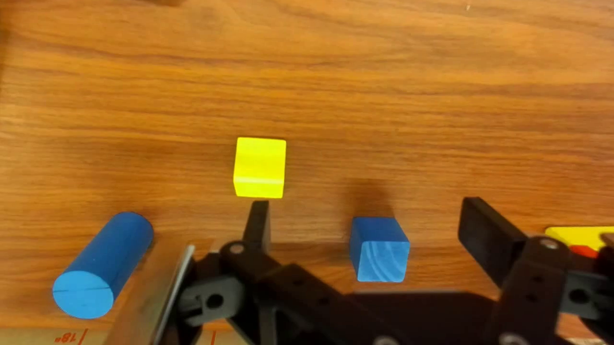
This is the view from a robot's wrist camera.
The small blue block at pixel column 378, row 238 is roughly 0.04 m across.
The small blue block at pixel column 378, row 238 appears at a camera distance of 0.21 m.
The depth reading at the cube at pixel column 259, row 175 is 0.20 m.
